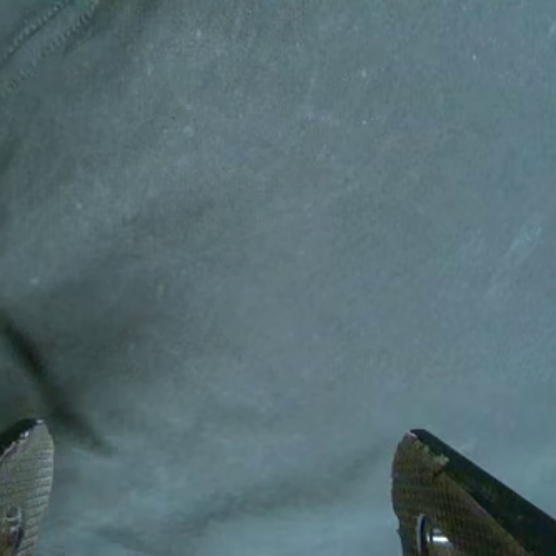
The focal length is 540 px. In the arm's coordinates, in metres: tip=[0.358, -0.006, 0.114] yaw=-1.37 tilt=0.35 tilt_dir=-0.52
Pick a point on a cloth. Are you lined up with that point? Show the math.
Cloth: at (322, 203)
Where the gripper would land: (150, 283)
Offset right in the image ~ 0.071 m
Offset up in the image ~ 0.032 m
Image right, in the arm's axes = (cos(yaw), sin(yaw)) = (cos(-1.37), sin(-1.37)) = (0.199, -0.980)
Image up, in the arm's axes = (-sin(yaw), cos(yaw)) = (0.980, 0.199)
Move = offset right * image right + offset up * image up = 0.071 * (0.199, -0.980) + 0.032 * (0.980, 0.199) = (0.045, -0.063) m
Target = tip + move = (0.358, -0.006) + (0.045, -0.063) = (0.403, -0.069) m
Length of the move = sqrt(0.045**2 + (-0.063)**2) = 0.077 m
Lined up (within 0.02 m)? 0.077 >= 0.02, so no
